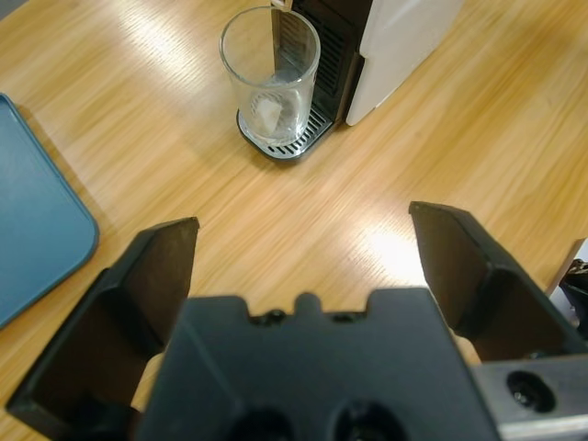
Question: How big is the depth gap between pixel x=60, y=279 and pixel x=464, y=270, in inches?
Answer: Approximately 6.5 inches

Question: Is pixel x=337, y=239 or is pixel x=400, y=23 the farther one from the camera?
Answer: Pixel x=337, y=239

Question: what depth is pixel x=39, y=257 at
I need it in inches.
Answer: Approximately 10.2 inches

Question: How far from the camera would you say pixel x=398, y=45 is, in inches?
Answer: Approximately 8.8 inches

